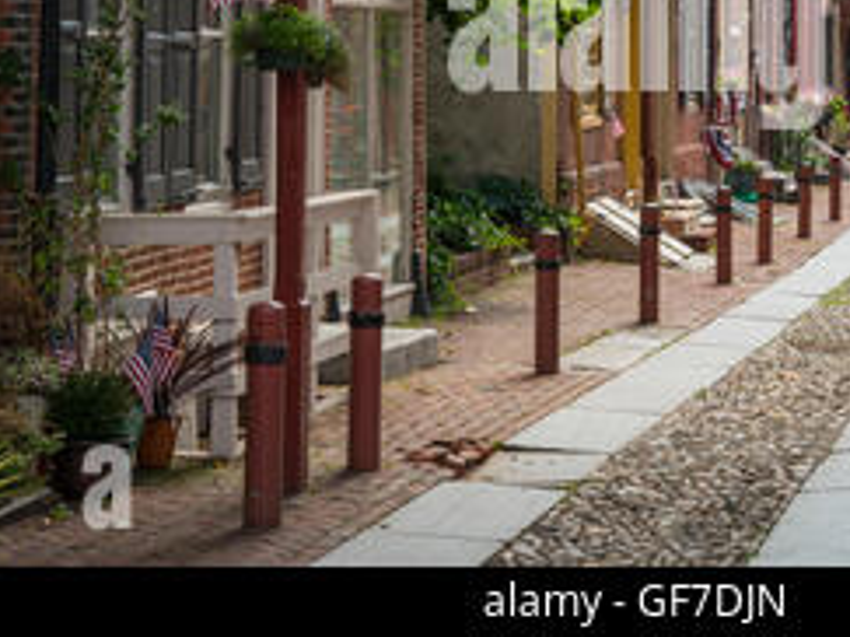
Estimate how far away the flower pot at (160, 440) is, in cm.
847.7
